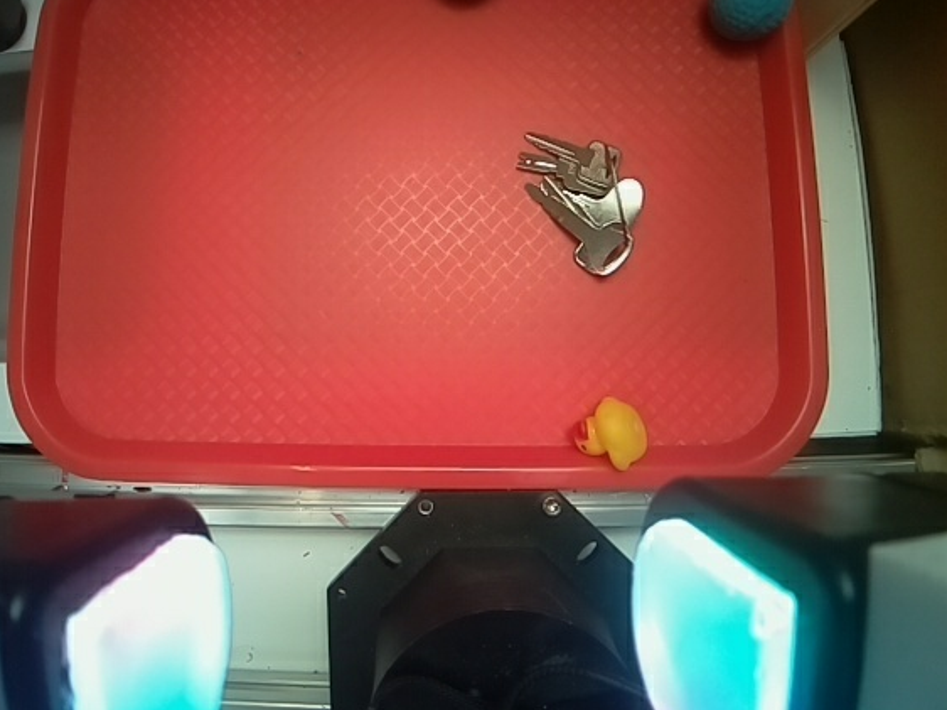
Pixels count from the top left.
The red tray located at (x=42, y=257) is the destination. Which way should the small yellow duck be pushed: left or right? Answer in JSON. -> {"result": "left"}
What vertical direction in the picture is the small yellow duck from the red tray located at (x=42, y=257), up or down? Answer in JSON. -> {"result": "down"}
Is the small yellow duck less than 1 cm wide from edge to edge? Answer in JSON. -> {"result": false}
